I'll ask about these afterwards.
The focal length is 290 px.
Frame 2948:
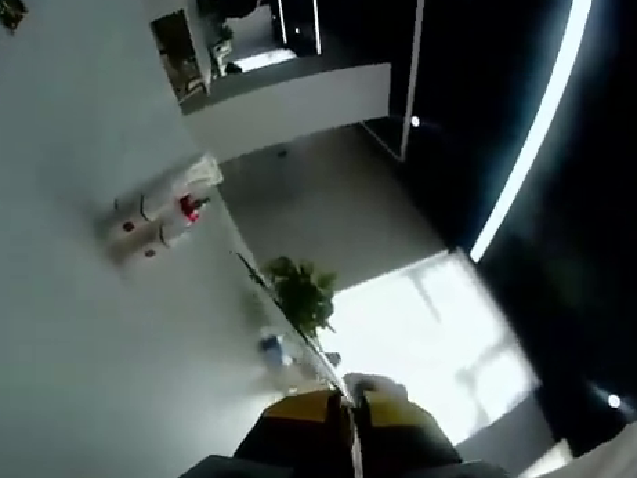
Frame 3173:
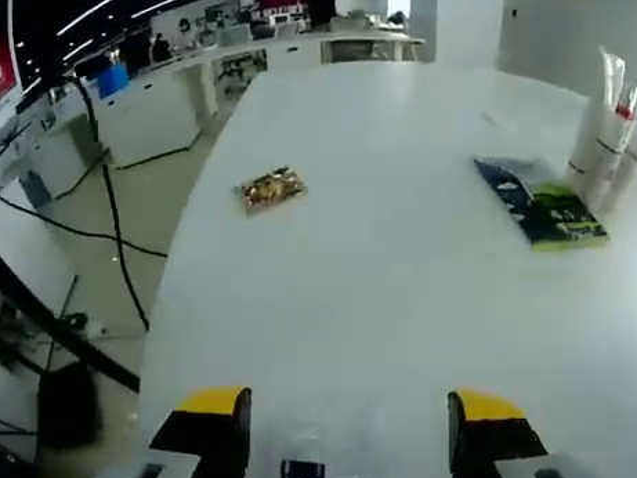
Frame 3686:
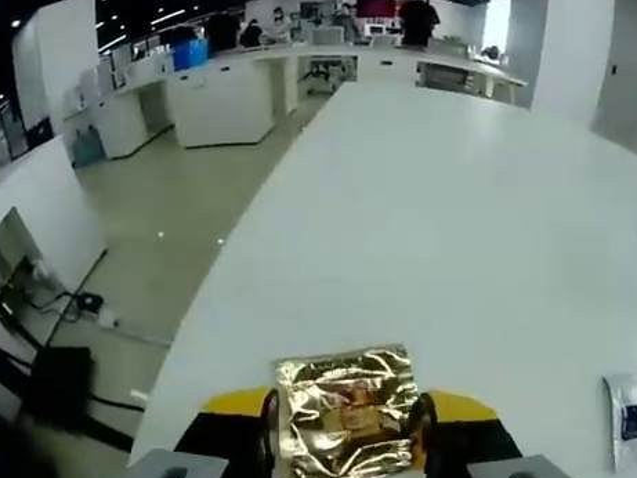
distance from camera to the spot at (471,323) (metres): 0.13
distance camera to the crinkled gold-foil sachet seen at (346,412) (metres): 0.11
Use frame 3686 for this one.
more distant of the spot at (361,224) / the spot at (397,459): spot at (361,224)
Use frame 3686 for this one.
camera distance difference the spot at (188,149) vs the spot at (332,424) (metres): 2.38
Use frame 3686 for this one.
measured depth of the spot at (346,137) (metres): 0.34
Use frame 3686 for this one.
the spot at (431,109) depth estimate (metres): 0.45
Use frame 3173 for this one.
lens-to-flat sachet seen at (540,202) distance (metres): 0.24
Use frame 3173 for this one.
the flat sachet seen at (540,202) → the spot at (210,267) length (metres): 0.32
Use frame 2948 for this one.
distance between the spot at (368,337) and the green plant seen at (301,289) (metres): 1.47
